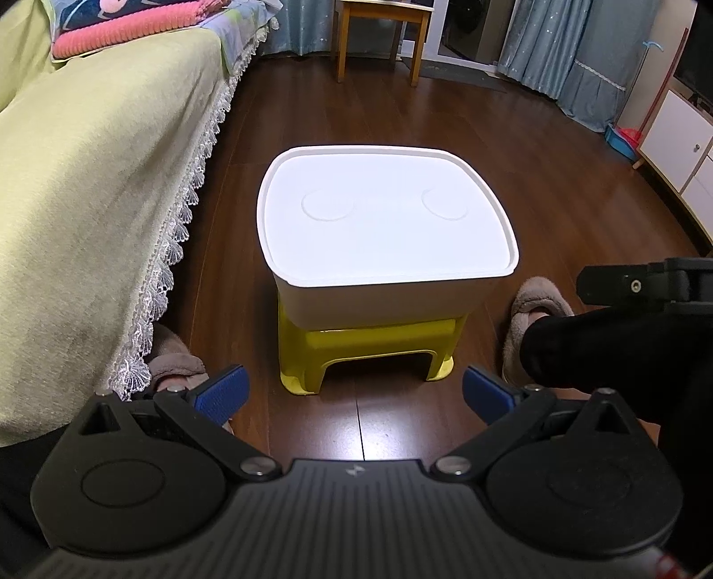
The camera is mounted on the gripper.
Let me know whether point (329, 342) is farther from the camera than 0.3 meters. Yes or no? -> yes
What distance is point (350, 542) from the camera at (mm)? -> about 42 millimeters
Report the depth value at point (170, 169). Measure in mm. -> about 489 millimeters
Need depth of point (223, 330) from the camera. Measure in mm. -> about 584 millimeters
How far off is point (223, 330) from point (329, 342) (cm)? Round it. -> about 27 centimeters
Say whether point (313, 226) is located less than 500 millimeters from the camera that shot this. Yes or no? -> yes
